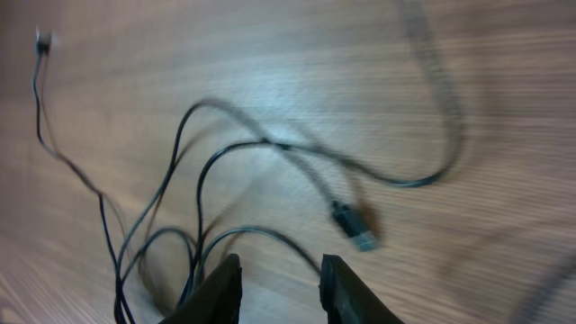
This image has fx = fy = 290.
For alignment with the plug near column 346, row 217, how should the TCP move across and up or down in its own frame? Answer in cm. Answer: Right by 3.6 cm and down by 3.1 cm.
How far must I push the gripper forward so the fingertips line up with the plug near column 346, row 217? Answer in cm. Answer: Approximately 7.2 cm.
